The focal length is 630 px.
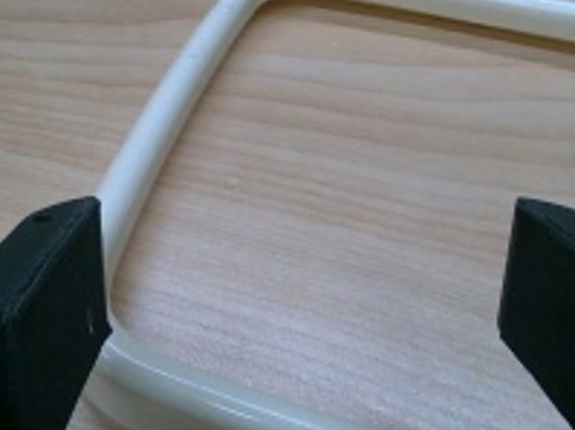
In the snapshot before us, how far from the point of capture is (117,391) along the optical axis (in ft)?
0.38

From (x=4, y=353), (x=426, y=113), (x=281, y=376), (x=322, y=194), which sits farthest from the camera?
(x=426, y=113)

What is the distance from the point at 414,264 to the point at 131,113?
0.09m

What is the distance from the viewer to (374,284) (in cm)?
14.3

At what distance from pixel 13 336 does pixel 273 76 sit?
0.14 m

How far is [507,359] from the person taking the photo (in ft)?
0.44

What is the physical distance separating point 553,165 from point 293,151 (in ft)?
0.23

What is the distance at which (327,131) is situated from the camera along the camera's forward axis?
0.573ft

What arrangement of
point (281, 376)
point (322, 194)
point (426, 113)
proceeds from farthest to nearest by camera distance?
1. point (426, 113)
2. point (322, 194)
3. point (281, 376)

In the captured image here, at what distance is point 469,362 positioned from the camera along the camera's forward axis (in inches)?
5.25

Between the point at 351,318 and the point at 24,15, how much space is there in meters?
0.15

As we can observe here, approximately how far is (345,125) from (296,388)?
0.261 ft

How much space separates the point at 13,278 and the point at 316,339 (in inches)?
3.03

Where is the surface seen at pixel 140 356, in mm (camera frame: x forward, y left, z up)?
(116, 28, -26)

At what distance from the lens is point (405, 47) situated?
0.20 metres

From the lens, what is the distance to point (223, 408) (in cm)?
11.0

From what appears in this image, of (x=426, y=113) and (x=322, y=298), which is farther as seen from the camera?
(x=426, y=113)

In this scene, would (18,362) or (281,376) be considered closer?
(18,362)

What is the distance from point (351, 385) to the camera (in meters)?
0.13

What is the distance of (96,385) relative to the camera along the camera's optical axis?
0.12 metres

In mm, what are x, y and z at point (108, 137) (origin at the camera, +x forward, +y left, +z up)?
(167, 49, 21)

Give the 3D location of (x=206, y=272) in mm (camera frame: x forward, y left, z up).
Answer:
(142, 19, -13)
